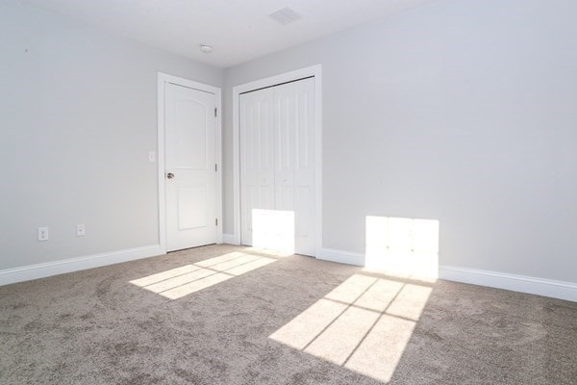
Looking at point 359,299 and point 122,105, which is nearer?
point 359,299

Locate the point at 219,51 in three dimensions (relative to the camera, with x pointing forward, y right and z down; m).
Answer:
(3.95, -0.86, -1.75)

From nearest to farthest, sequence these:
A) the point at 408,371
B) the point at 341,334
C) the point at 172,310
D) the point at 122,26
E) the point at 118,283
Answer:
1. the point at 408,371
2. the point at 341,334
3. the point at 172,310
4. the point at 118,283
5. the point at 122,26

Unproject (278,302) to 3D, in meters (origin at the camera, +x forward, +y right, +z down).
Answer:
(2.34, -0.07, 0.81)

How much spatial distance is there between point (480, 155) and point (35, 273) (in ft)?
13.4

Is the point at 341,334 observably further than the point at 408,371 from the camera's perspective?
Yes

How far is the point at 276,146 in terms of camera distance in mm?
4035

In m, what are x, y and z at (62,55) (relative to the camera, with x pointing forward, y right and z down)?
(3.08, -2.20, -1.33)

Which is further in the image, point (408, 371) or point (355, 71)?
point (355, 71)

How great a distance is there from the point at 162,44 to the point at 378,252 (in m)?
3.40

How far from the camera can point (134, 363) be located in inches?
61.2

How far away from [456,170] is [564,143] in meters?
0.74

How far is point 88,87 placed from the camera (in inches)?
129

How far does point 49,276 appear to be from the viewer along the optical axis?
9.81ft

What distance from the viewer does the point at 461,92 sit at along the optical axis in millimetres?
2734

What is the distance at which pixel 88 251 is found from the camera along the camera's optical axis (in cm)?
329

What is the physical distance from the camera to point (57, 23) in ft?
10.0

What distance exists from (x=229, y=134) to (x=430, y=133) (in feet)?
8.93

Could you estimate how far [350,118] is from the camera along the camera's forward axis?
338cm

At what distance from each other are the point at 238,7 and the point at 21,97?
212cm

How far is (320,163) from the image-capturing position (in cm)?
360

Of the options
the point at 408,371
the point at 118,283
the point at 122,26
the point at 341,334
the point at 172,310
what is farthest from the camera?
the point at 122,26

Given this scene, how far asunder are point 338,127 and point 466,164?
131cm
